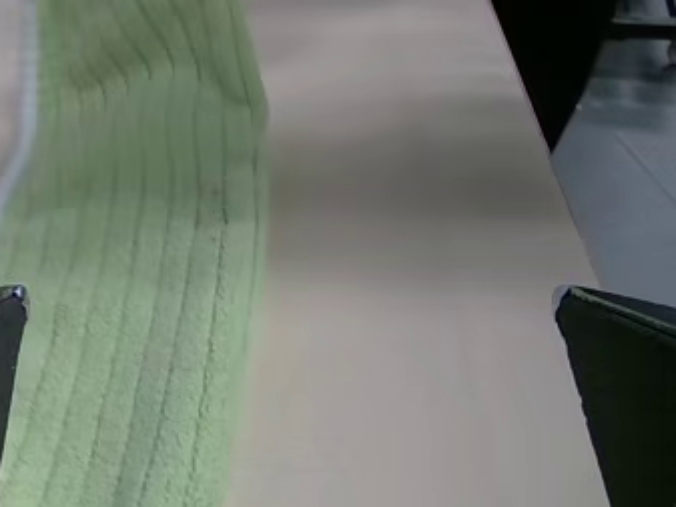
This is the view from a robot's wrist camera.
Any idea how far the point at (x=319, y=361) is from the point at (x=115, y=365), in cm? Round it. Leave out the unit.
7
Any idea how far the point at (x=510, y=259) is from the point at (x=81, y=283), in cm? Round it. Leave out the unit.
16
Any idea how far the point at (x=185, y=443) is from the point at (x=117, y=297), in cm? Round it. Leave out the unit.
7
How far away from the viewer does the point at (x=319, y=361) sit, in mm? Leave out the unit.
263
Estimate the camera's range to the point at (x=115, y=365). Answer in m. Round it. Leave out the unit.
0.26
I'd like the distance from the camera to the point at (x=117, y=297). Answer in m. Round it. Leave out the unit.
0.28
